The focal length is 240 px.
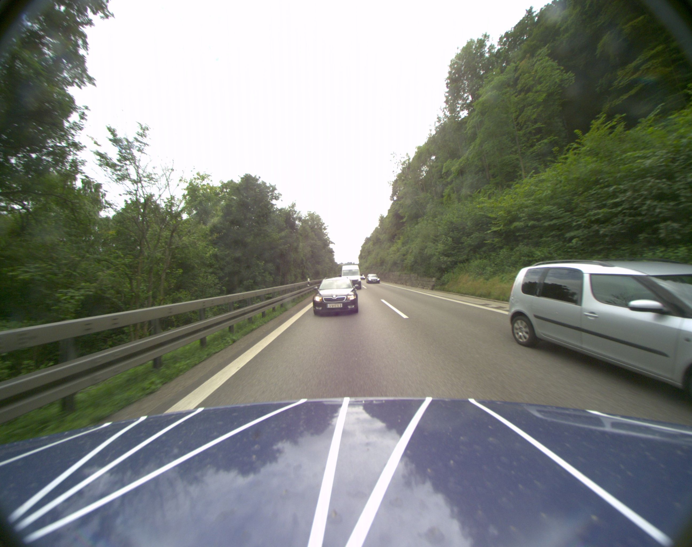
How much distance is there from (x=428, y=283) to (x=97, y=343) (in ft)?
66.9

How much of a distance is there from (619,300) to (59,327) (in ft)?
54.0

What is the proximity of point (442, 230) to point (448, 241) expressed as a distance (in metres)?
1.06

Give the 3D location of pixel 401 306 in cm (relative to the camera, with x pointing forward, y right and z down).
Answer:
(1142, 255, 143)

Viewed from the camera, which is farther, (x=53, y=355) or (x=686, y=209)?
(x=686, y=209)

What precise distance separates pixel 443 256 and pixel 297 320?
14.0 metres

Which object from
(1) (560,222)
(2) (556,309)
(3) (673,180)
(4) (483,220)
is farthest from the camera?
(4) (483,220)

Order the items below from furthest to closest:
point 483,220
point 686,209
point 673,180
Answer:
point 483,220 > point 673,180 > point 686,209

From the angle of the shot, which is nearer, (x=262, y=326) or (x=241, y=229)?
(x=262, y=326)

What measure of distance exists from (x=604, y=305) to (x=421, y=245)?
64.5 ft

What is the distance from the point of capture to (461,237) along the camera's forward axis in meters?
19.0

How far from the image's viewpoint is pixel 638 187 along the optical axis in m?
8.88

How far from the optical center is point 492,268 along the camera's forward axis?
15.3 m

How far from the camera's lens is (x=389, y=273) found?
41.8 m

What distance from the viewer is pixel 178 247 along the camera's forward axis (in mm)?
12604

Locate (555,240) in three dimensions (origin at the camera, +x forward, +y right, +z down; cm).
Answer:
(1176, 1005, -173)

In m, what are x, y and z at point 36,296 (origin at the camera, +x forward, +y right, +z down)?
(9.23, -11.79, 0.76)

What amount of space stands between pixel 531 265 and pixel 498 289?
8.77m

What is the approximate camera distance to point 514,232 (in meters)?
15.4

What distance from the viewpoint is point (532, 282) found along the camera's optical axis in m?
4.73

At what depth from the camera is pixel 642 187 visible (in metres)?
8.48

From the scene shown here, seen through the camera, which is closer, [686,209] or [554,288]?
[554,288]

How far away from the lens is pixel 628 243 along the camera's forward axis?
9263 mm
